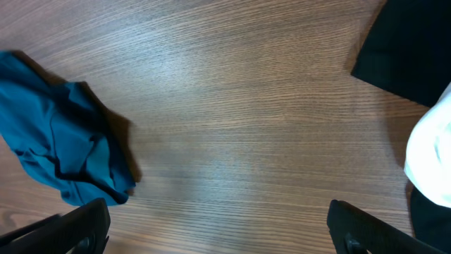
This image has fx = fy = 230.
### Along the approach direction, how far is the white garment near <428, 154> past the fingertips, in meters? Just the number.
0.110

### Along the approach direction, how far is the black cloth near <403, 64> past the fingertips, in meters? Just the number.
0.144

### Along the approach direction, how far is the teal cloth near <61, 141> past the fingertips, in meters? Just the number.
0.238

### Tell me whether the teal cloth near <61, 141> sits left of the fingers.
Yep.

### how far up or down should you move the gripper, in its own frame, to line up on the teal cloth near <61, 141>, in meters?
0.097 down

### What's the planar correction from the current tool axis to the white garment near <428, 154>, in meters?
0.190 right / 0.040 down

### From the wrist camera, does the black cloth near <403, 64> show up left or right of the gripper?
right

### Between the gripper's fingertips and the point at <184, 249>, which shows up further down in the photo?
The point at <184, 249>.

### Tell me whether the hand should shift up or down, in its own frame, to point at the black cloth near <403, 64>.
up

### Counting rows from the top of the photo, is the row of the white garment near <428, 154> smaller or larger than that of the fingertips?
Smaller.

